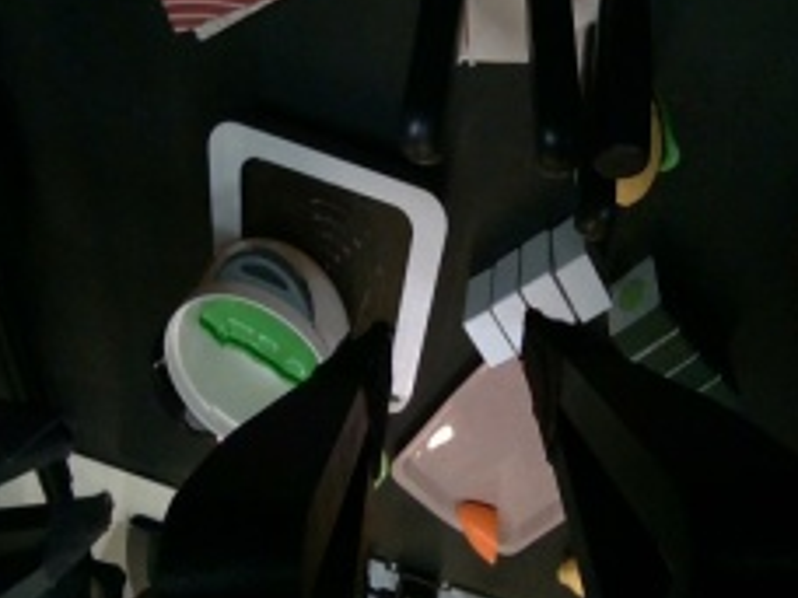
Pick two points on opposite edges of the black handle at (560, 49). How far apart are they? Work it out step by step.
Physical size: about 1.1 cm
Edges: (533, 51), (575, 49)
Apparent size = sqrt((575 - 533)^2 + (51 - 49)^2) = 42 px
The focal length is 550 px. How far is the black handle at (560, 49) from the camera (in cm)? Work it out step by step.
Depth = focal length * physical size / apparent size = 550 * 1.1 / 42 = 14.4 cm
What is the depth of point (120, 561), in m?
0.905
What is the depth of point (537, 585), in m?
0.589
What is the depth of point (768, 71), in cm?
29.6
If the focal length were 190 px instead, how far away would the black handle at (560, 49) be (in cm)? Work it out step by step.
Depth = focal length * physical size / apparent size = 190 * 1.1 / 42 = 5.0 cm
